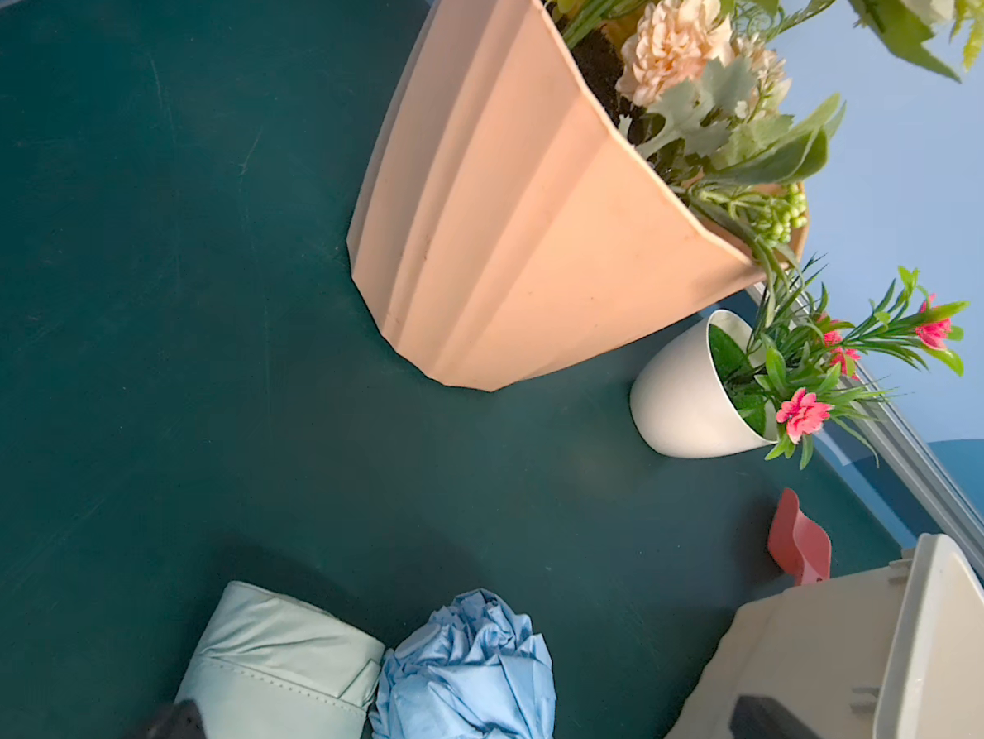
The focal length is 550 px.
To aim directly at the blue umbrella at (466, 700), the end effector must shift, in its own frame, down.
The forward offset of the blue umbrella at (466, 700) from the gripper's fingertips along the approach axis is 7.9 cm.
